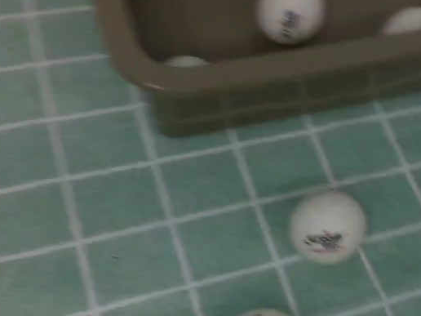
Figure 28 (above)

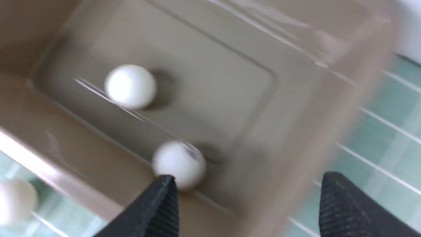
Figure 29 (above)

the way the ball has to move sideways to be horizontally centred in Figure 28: left.
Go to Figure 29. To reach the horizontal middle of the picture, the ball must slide right.
